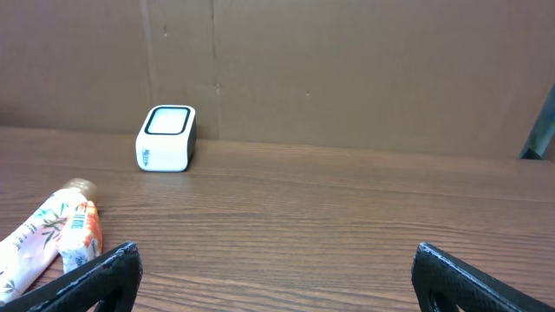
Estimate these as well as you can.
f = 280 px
fingertip plane to the snack bag at <80, 239>: 14.7 centimeters
sideways offset of the snack bag at <80, 239> from fingertips: left: 19.7 centimeters
